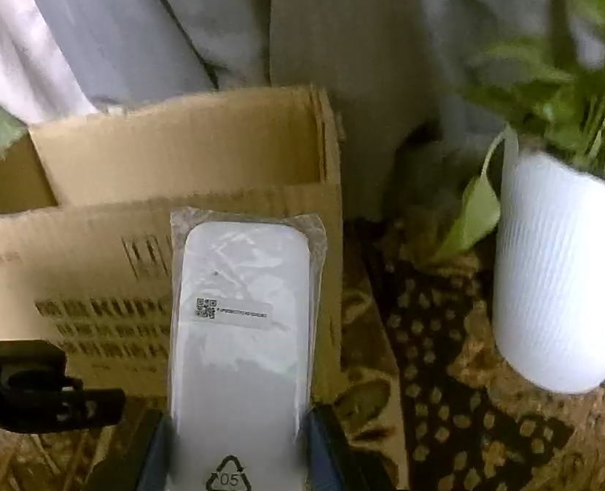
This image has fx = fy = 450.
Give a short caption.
Wrapped white device before a cardboard box
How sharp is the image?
Rather soft and slightly blurry
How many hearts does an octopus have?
An octopus has three hearts.
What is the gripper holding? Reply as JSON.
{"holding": "white rounded device in clear plastic wrap"}
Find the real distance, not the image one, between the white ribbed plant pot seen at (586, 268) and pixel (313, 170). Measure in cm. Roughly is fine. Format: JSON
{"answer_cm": 20}
